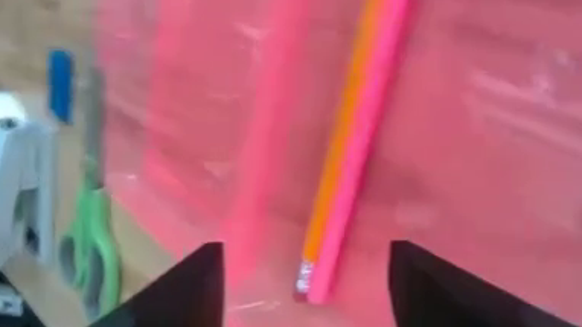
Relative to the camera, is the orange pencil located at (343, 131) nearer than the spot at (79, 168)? Yes.
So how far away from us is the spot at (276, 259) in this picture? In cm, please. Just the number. 21.0
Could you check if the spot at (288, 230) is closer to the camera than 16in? Yes.
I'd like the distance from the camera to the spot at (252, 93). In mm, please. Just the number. 206
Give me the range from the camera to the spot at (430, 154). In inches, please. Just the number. 6.3
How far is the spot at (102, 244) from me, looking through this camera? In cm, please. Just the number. 30.4
